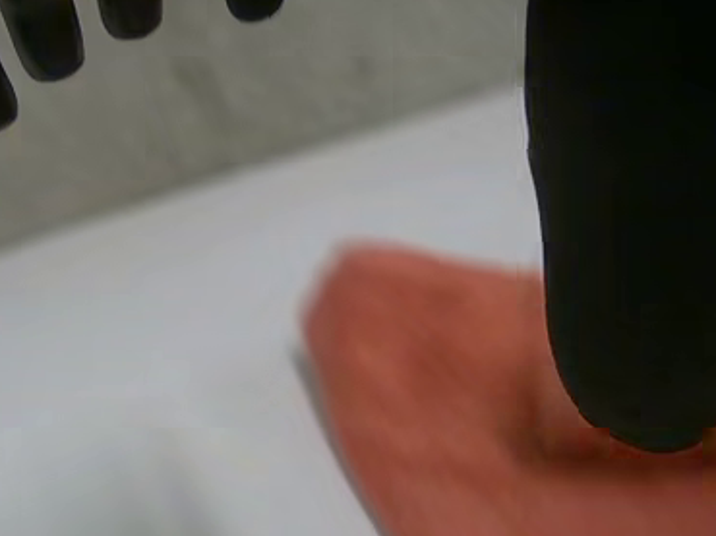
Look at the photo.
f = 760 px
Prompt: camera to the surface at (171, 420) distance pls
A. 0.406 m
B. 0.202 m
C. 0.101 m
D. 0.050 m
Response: A. 0.406 m

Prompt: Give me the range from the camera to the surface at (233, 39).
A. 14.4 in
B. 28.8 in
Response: B. 28.8 in

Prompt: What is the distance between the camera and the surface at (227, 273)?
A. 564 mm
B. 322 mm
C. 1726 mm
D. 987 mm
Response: A. 564 mm

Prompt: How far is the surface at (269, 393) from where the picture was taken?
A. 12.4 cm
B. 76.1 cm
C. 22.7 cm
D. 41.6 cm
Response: D. 41.6 cm

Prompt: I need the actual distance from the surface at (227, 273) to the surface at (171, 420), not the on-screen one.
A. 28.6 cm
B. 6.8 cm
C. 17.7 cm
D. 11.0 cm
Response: C. 17.7 cm

